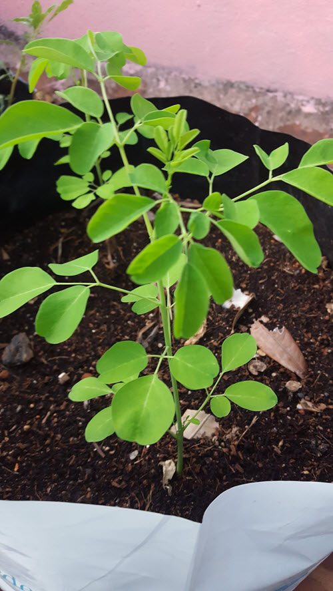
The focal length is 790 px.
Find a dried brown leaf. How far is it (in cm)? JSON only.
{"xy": [280, 347], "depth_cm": 38.2}
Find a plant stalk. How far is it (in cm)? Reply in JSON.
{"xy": [174, 381], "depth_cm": 29.3}
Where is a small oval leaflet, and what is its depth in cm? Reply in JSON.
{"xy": [142, 410], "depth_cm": 25.6}
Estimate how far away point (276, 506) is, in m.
0.268
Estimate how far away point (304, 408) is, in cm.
36.3
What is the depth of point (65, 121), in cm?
22.8
